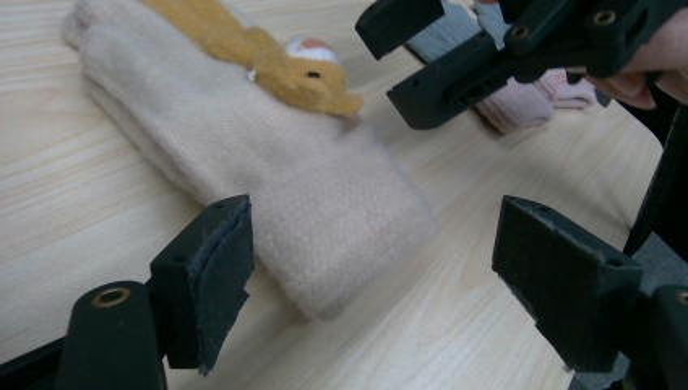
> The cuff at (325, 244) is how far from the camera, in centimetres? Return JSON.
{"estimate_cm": 12.6}
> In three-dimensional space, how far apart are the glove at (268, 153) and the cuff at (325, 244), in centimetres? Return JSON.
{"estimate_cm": 4.1}
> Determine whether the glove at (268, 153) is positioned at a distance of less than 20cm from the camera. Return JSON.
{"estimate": true}
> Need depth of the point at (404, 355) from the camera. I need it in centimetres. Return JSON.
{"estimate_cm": 15.2}
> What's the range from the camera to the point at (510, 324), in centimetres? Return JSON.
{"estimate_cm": 18.1}
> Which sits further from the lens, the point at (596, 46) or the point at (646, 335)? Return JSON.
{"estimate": "point at (596, 46)"}
